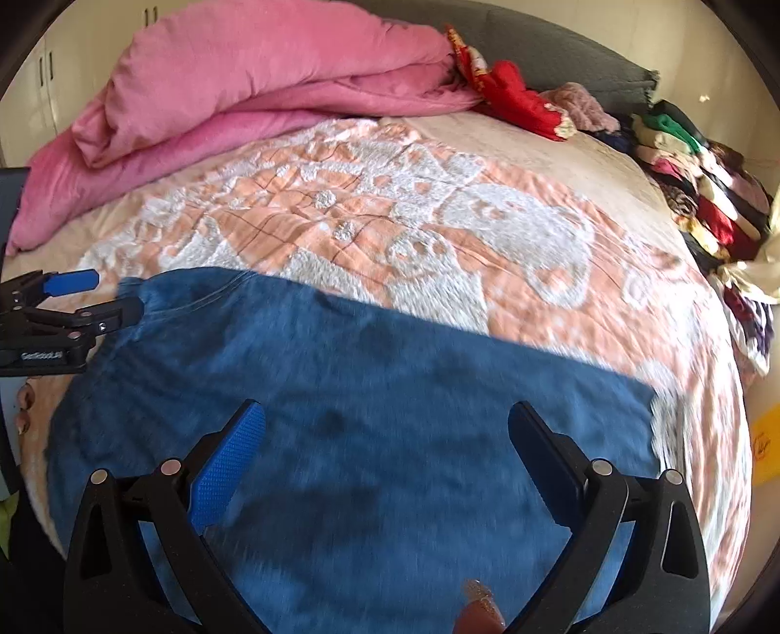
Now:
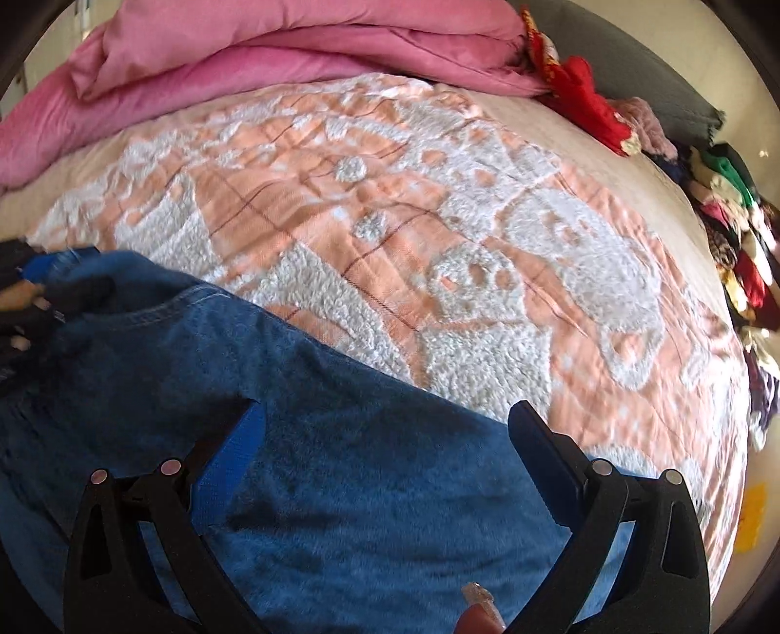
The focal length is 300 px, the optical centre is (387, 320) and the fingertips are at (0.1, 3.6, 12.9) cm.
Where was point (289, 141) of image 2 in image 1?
[276, 187]
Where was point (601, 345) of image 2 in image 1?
[528, 280]
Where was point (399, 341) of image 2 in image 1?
[373, 291]
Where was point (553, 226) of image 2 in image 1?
[481, 210]
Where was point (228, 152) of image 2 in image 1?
[234, 200]
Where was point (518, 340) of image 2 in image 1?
[454, 281]
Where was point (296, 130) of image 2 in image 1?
[280, 178]
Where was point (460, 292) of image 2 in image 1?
[410, 260]
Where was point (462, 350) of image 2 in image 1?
[415, 291]
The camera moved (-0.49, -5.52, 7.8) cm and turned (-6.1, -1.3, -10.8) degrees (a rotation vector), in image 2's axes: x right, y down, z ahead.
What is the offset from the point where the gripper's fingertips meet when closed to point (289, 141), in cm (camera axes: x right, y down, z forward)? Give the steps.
In image 1: (276, 187)
Lens distortion: too large to triangulate
Depth by eye ≈ 19.8 cm
Right of the camera ≈ -7.8 cm
Down from the camera ≈ -14.2 cm
From the fingertips = (right, down, depth) - fingertips = (-7.8, -14.2, 19.8) - (0.1, 3.6, 12.9) = (-7.9, -17.8, 6.9) cm
Is that point where the fingertips would close? no
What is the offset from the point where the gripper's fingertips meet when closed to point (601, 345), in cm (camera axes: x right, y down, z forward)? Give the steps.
In image 1: (528, 280)
Lens distortion: too large to triangulate
Depth by eye ≈ 16.5 cm
Right of the camera ≈ 14.5 cm
Down from the camera ≈ 1.7 cm
From the fingertips = (right, down, depth) - fingertips = (14.5, 1.7, 16.5) - (0.1, 3.6, 12.9) = (14.4, -1.9, 3.6) cm
Is that point where the fingertips would close? no
